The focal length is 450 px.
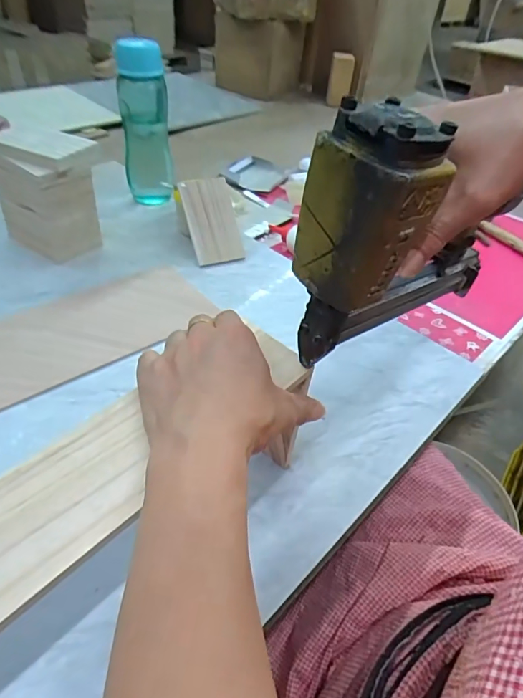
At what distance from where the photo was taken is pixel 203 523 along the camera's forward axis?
192mm

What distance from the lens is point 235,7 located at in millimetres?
1285

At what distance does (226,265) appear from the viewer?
661 millimetres

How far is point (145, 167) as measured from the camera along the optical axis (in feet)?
2.54

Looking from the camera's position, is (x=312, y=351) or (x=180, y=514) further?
(x=312, y=351)

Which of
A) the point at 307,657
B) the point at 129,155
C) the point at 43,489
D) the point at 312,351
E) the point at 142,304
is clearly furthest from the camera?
the point at 129,155

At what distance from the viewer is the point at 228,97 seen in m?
1.36

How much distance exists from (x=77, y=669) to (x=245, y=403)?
0.22m

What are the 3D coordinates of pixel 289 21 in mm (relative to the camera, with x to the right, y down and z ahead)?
(82, -945, 1294)

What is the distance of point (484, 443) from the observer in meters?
1.33

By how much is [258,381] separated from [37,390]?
0.962 ft

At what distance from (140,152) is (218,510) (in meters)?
0.72

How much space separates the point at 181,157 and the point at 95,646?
3.423 ft

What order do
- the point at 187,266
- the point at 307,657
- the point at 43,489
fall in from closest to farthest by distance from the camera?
the point at 43,489
the point at 307,657
the point at 187,266

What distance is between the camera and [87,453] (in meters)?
0.27

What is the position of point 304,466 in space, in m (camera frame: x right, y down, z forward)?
(0.041, 0.111, 0.421)

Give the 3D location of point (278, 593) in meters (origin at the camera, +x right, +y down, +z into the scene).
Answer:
(0.013, 0.187, 0.344)

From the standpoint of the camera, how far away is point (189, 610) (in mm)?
167

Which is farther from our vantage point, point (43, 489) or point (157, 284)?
point (157, 284)

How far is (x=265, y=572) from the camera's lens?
354 mm

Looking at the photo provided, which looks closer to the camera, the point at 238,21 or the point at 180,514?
the point at 180,514

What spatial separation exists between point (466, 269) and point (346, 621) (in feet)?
1.15

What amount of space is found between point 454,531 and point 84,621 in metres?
0.36
